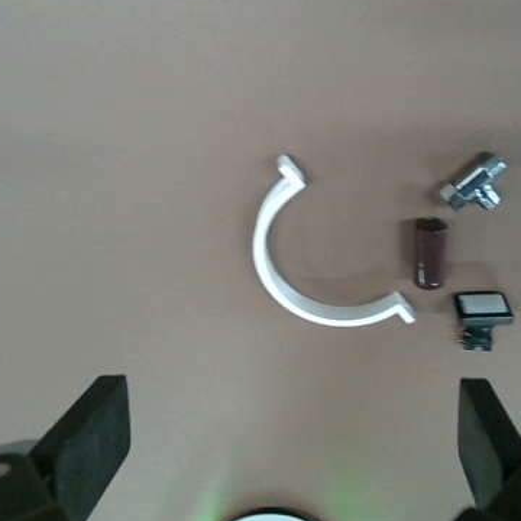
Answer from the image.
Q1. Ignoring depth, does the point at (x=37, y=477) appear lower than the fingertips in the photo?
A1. Yes.

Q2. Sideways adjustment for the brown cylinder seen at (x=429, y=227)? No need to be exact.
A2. 10 centimetres to the right to line up with the brown cylinder seen at (x=429, y=227).

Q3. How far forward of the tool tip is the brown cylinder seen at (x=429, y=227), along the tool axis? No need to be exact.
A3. Close to 34 centimetres.

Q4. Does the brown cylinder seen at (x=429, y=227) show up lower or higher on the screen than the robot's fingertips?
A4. In the photo, the brown cylinder seen at (x=429, y=227) appears higher than the robot's fingertips.

